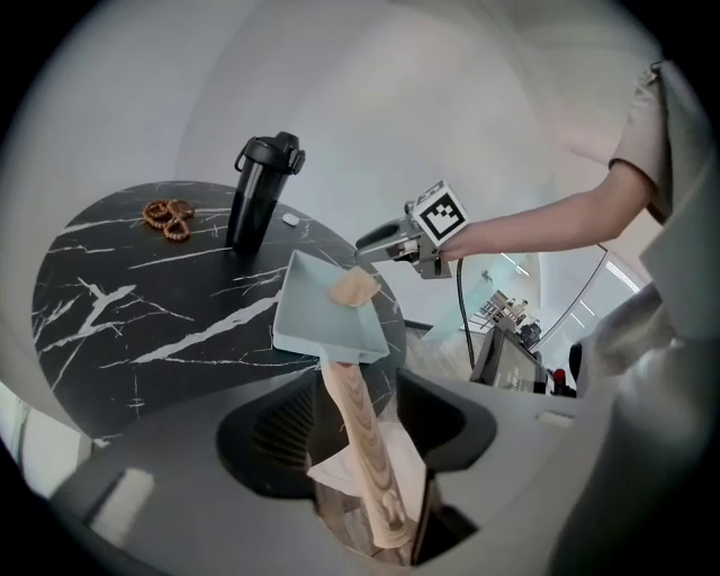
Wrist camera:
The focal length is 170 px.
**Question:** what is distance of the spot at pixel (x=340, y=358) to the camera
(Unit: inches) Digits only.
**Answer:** 8.0

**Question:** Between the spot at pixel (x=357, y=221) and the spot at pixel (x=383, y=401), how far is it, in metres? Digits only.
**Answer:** 0.937

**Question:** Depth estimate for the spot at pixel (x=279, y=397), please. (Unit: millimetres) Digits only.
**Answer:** 68

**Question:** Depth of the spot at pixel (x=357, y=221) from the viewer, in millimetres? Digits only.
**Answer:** 966

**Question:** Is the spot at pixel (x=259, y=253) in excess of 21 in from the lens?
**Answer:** No.

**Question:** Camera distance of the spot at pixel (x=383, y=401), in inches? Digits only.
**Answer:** 8.1

